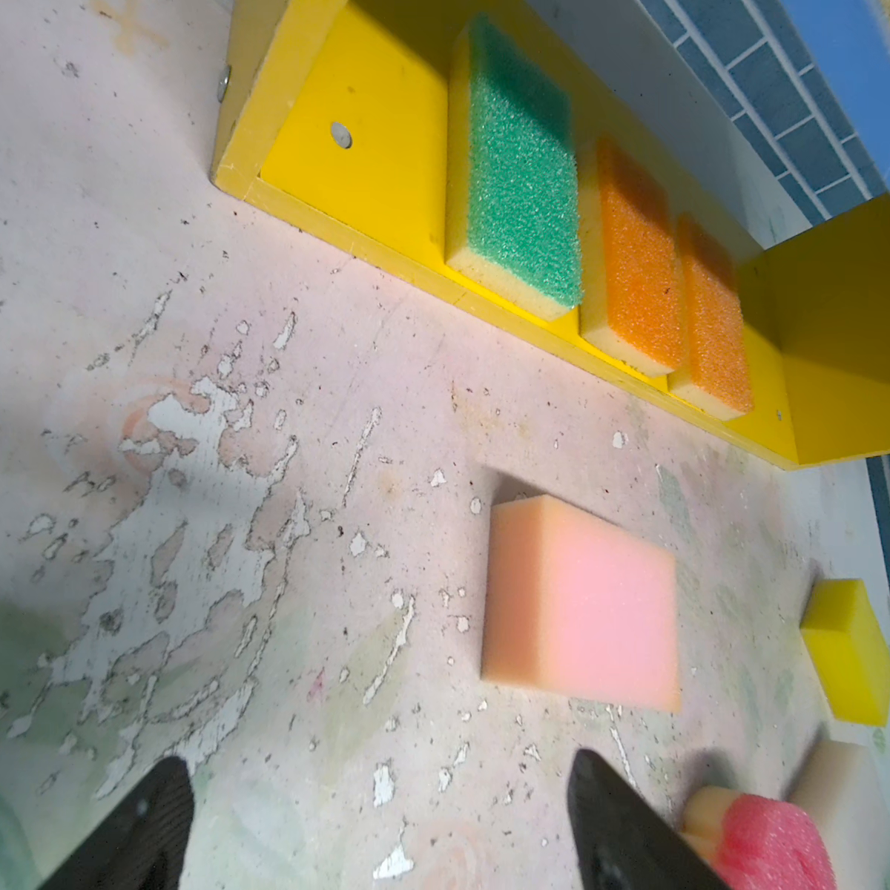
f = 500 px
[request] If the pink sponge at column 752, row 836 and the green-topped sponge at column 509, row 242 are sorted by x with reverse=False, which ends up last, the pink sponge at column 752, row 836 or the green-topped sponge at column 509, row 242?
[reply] the pink sponge
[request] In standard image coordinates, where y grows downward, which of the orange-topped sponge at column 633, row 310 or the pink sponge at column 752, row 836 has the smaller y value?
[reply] the orange-topped sponge
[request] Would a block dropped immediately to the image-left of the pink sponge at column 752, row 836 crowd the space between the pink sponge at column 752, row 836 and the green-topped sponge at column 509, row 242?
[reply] yes
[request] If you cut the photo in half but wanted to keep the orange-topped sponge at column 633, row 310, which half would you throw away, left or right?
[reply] left
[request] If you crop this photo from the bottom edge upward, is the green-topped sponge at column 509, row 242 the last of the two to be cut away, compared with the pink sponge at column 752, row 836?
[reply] yes
